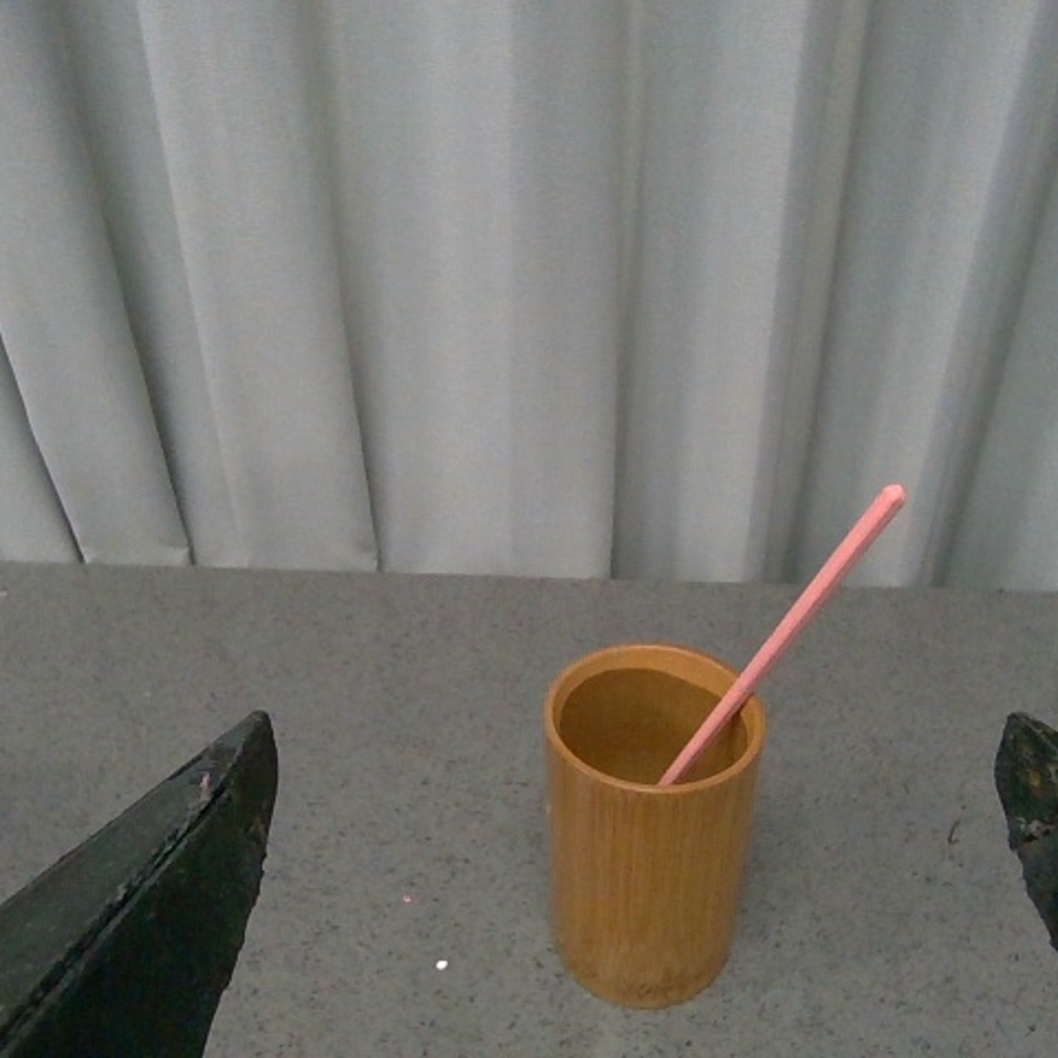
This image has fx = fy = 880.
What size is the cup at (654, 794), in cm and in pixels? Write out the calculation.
Actual size ~ 14.9 cm
Opposite edges: (654, 644), (654, 1006)
Apparent size = 1006 - 644 = 362 px
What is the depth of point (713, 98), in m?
0.495
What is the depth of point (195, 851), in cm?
7.9
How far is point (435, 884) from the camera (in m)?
0.416
